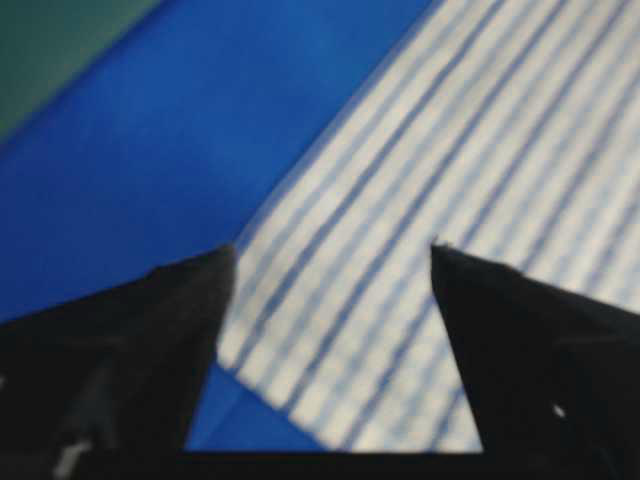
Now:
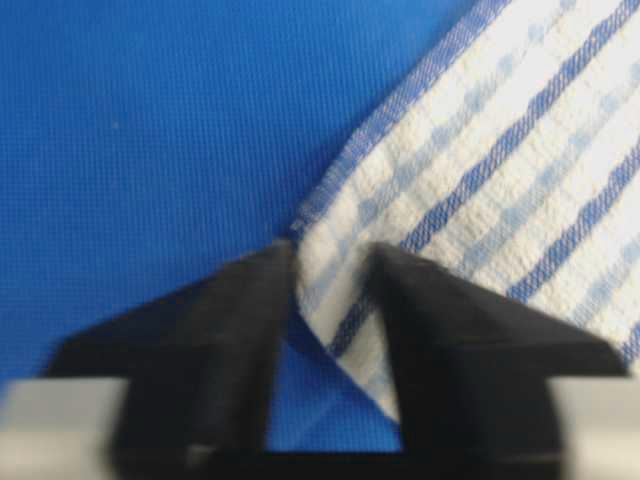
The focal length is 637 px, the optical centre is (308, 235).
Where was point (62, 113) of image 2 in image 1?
[53, 261]
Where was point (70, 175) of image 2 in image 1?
[58, 295]
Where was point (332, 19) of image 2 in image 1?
[205, 191]
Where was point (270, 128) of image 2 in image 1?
[174, 253]
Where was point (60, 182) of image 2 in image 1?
[53, 299]
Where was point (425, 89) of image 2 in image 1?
[260, 221]
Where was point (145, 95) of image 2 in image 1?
[101, 245]
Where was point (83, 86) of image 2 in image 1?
[65, 244]
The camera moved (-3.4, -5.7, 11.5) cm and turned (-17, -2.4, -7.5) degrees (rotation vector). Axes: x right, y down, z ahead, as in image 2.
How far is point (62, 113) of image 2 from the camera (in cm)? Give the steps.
In image 1: (53, 261)
Lens distortion: small
Without the rotation = (53, 261) rotated by (17, 2.4, 7.5) degrees = (85, 37)
Parallax in y = 37 - 113 = -76 px
Pixels from centre = 37 - 235 = -198 px
Depth = (focal length × move down - pixels from centre × move ahead) / parallax = (637 × (-5.7) - (-198) × 11.5) / (-76) = (-3630.9 - (-2277)) / (-76) = -1353.9 / (-76) = 17.8 cm
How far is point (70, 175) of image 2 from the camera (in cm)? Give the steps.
In image 1: (58, 295)
Lens distortion: small
Without the rotation = (58, 295) rotated by (17, 2.4, 7.5) degrees = (90, 73)
Parallax in y = 73 - 175 = -102 px
Pixels from centre = 73 - 235 = -162 px
Depth = (focal length × move down - pixels from centre × move ahead) / parallax = (637 × (-5.7) - (-162) × 11.5) / (-102) = (-3630.9 - (-1863)) / (-102) = -1767.9 / (-102) = 17.3 cm
